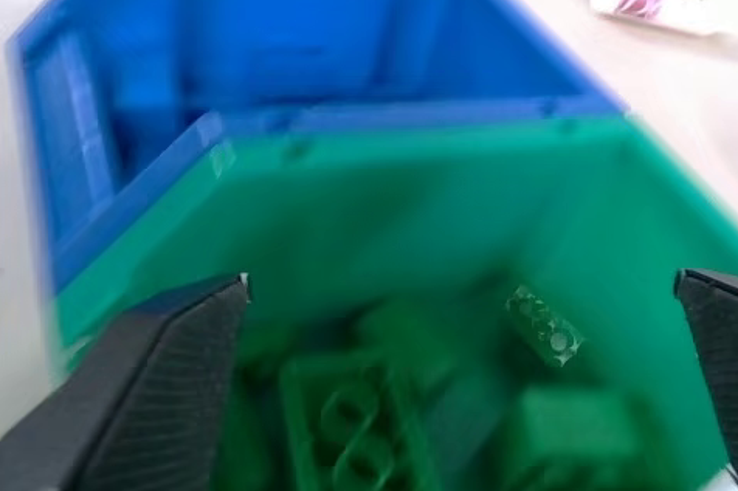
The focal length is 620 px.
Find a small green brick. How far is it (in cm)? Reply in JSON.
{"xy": [544, 321], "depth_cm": 22.5}
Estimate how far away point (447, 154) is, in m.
0.165
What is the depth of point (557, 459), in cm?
17.4
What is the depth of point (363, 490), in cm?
15.0
